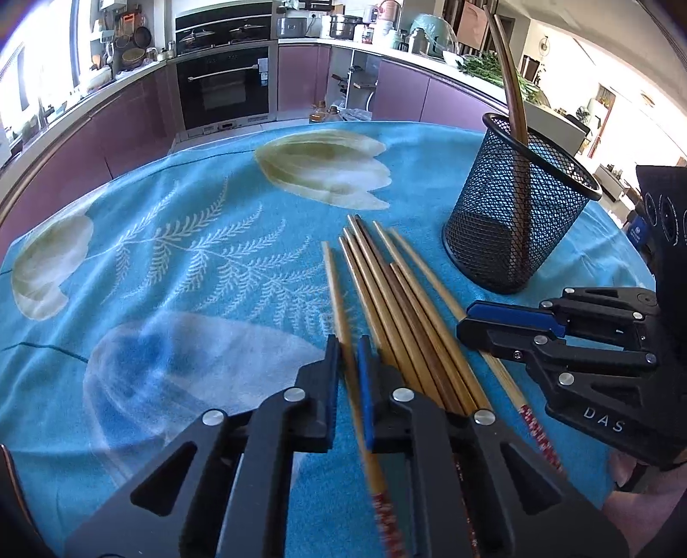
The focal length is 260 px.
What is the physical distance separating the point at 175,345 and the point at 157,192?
0.137m

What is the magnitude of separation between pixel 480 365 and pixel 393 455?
0.068 meters

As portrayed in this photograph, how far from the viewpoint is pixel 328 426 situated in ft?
0.223

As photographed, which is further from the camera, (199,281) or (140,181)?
(140,181)

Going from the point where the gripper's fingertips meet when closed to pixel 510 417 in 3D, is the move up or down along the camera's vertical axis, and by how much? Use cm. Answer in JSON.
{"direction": "down", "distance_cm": 4.0}

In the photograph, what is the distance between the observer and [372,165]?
0.229 meters

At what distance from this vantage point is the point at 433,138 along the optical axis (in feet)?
0.902

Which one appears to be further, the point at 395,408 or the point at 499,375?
the point at 499,375

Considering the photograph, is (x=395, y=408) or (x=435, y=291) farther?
(x=435, y=291)

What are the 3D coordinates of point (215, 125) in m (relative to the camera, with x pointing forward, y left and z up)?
(1.748, 1.095, 1.272)

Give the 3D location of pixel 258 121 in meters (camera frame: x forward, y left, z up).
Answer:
(1.889, 0.757, 1.343)

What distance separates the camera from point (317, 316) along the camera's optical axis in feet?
0.445

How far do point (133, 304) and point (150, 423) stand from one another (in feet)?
0.236

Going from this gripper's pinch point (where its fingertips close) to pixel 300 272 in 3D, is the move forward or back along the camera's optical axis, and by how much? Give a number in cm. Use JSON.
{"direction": "forward", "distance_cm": 2.1}

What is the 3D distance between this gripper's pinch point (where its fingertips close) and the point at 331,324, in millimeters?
14

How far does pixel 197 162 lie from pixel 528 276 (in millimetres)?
279

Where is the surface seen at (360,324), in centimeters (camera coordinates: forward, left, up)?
(13.6, -0.7, -2.4)

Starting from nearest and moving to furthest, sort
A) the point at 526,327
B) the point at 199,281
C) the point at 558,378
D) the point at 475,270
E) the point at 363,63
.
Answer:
the point at 558,378 < the point at 526,327 < the point at 199,281 < the point at 475,270 < the point at 363,63

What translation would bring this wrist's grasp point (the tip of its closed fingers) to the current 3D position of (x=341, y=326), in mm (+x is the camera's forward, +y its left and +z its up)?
(1, 2, 11)

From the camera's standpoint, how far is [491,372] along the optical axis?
0.124m

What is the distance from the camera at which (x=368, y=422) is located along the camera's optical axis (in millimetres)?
72

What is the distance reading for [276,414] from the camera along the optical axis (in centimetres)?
6.7

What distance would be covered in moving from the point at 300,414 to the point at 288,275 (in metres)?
0.090

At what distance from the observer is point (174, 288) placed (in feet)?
0.430

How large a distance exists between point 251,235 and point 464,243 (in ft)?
0.456

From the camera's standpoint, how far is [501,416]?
10.8 centimetres

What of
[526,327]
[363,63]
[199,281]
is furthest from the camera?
[363,63]
